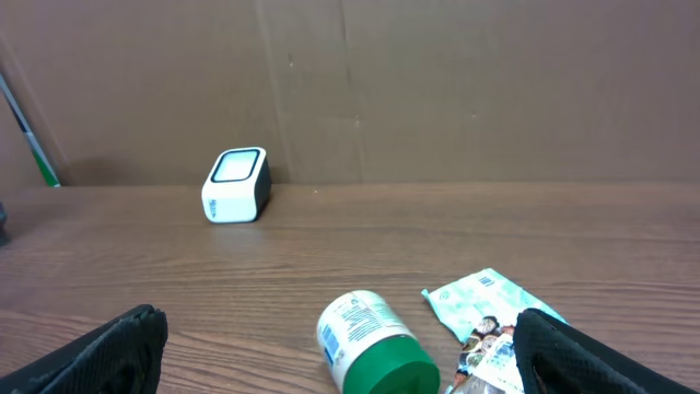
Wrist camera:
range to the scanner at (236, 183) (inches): 22.0
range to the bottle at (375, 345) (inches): 9.1
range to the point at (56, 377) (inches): 2.4
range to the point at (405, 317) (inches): 13.6
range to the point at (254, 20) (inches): 22.9
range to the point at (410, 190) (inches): 23.6
